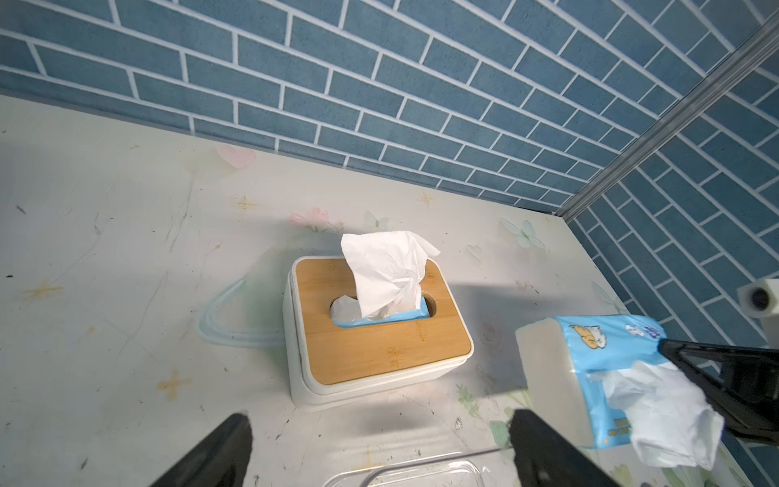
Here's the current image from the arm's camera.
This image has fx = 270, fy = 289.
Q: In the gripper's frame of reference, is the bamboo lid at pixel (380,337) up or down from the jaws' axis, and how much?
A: The gripper should go 8.3 cm down.
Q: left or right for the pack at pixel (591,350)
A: It's right for the pack at pixel (591,350).
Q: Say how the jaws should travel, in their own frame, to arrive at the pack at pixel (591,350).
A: The gripper should go 19.3 cm right, 9.3 cm down and 12.6 cm forward.
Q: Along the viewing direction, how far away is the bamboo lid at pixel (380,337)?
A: About 24.9 cm from the camera.
